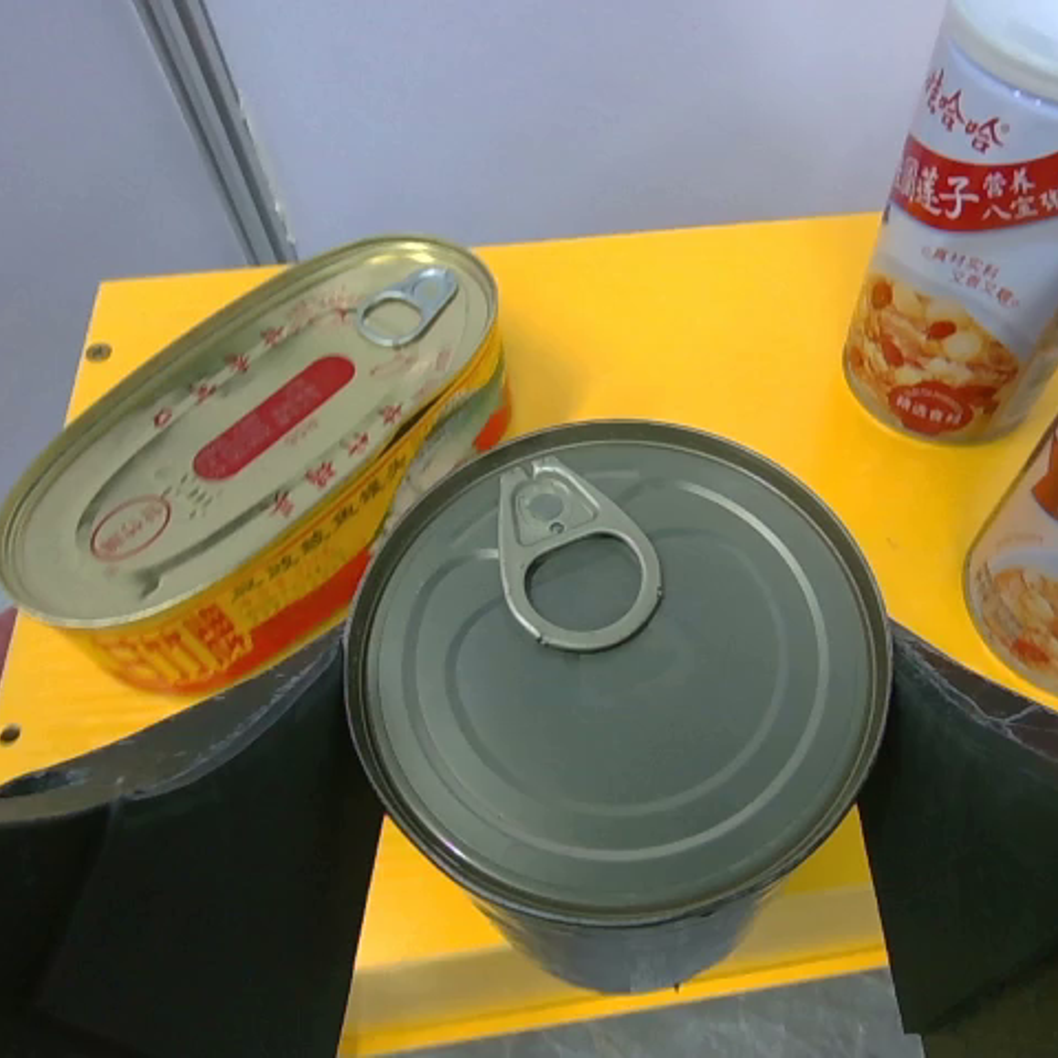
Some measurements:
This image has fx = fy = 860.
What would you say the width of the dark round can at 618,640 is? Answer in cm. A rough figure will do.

7 cm.

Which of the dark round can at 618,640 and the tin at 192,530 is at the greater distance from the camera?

The tin.

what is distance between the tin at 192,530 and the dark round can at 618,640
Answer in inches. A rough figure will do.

5 in.

